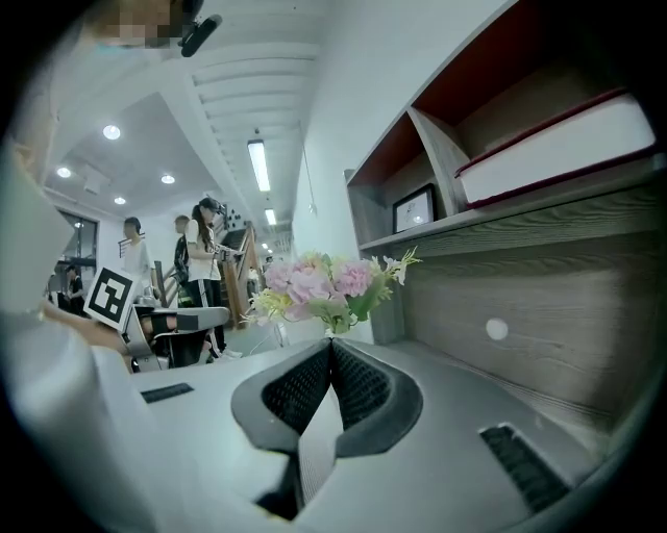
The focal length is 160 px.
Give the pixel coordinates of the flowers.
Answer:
(319, 281)

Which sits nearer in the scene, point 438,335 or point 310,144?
point 438,335

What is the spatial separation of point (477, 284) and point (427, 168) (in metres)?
0.290

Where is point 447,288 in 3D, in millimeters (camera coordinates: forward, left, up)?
(331, -274, -57)

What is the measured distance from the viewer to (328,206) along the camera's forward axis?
43.79 inches

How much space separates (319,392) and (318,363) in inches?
0.93

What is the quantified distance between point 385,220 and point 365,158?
21.3 cm

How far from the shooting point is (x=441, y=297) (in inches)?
13.84

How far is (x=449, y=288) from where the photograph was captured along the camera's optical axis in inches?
12.84

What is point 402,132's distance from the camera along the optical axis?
9.65 inches

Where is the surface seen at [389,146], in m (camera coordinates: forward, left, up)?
(0.291, -0.122, 0.264)

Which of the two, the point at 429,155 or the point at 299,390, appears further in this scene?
the point at 429,155

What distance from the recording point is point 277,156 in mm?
2012

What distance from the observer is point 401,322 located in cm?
49.9

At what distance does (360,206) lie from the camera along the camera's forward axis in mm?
477

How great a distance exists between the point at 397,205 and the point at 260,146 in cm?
181.5

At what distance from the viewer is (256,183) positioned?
2524mm

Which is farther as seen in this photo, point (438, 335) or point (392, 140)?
point (438, 335)
